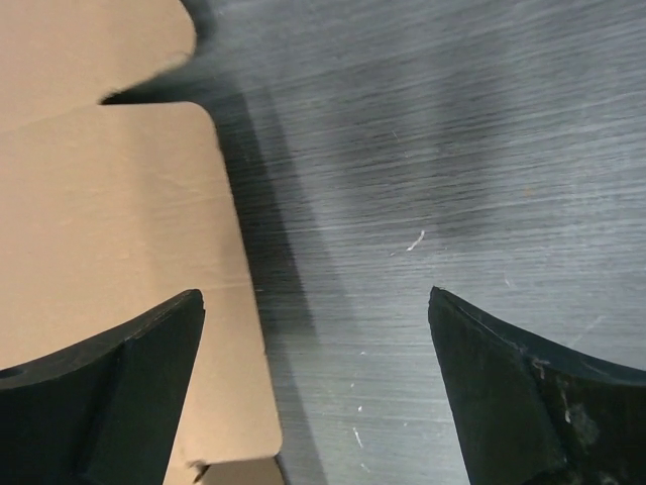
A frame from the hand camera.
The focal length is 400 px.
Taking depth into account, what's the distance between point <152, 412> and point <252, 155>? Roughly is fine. My estimate is 5 inches.
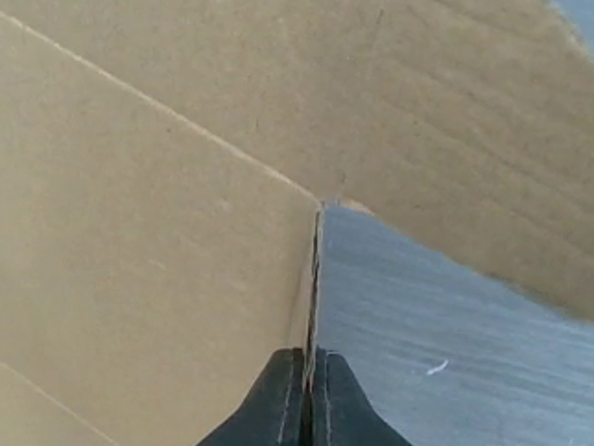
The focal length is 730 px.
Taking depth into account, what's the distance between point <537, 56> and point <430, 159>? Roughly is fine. My estimate is 1 inch.
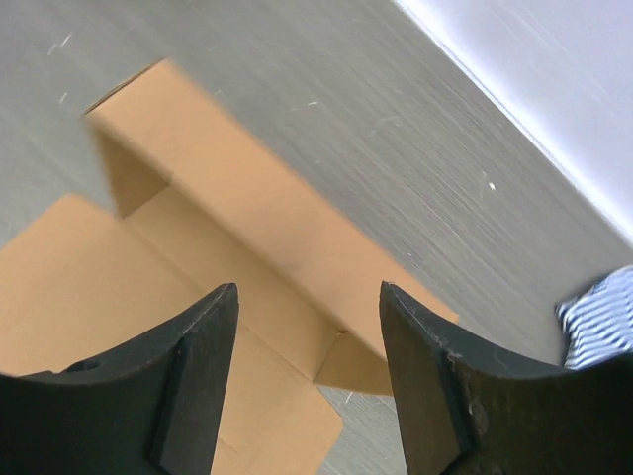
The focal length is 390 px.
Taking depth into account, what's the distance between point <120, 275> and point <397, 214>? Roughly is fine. My estimate is 12 inches.
